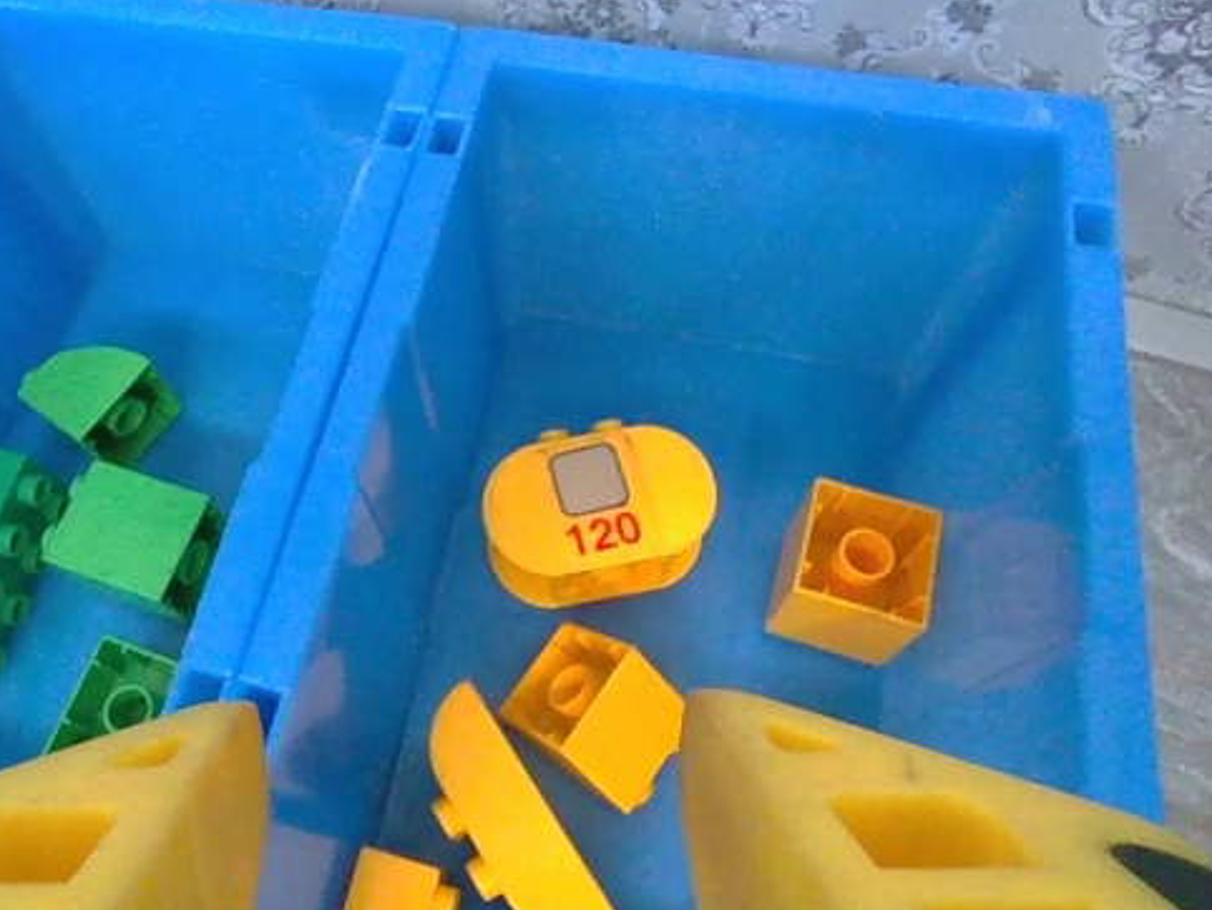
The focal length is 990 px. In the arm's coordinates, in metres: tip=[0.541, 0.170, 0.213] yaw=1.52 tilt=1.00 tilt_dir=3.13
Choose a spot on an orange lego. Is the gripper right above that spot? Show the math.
Orange lego: pixel (592, 700)
Where the gripper would land: (519, 881)
Error right in the image ≈ 0.020 m
Error up in the image ≈ 0.042 m
Image right, in the arm's axes = (cos(yaw), sin(yaw)) = (cos(1.52), sin(1.52)) = (0.051, 0.999)
Image up, in the arm's axes = (-sin(yaw), cos(yaw)) = (-0.999, 0.051)
Move = error right · image right + error up · image up = 0.020 · (0.051, 0.999) + 0.042 · (-0.999, 0.051) = (-0.041, 0.022) m
Target = tip + move = (0.541, 0.170) + (-0.041, 0.022) = (0.500, 0.192) m
Distance to move = √((-0.041)² + 0.022²) = 0.047 m
Lined up (within 0.02 m)? 0.047 ≥ 0.02, so no
